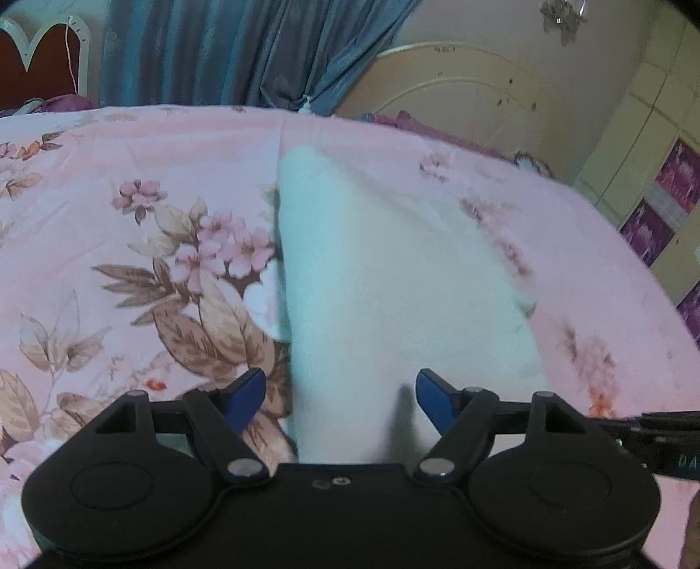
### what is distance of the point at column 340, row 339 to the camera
0.153 metres.

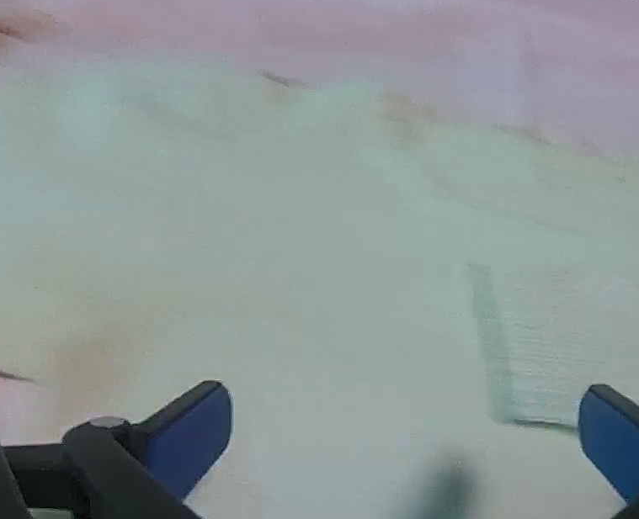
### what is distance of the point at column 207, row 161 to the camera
0.254 metres.

